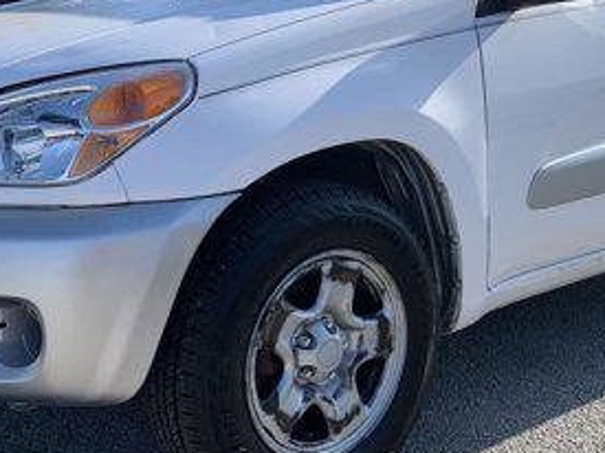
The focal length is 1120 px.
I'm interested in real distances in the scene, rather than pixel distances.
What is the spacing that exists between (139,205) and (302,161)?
0.51 m

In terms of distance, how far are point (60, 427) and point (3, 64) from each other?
124cm

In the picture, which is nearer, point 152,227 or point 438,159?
point 152,227

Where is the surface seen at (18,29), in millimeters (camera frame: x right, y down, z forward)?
(-784, -545, 3099)

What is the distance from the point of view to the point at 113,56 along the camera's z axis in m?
2.65

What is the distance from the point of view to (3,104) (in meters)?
2.63

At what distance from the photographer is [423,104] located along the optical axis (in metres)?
2.90

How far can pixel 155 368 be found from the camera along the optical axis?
266cm

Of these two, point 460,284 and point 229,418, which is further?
point 460,284

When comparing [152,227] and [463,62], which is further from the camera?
[463,62]

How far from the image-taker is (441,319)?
3.14 m

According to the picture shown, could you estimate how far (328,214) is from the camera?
2694 mm

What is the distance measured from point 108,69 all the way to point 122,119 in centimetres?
14

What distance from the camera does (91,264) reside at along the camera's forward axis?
8.02ft

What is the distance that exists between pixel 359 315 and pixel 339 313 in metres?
0.10

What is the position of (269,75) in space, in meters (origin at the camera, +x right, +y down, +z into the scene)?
(-0.08, -0.36, 2.67)

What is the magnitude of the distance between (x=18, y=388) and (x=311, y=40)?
1.06m

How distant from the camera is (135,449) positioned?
3.32m

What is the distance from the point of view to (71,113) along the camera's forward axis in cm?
258

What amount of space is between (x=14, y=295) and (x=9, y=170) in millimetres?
304

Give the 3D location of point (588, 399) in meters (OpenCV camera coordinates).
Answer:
(0.92, 0.55, 3.63)
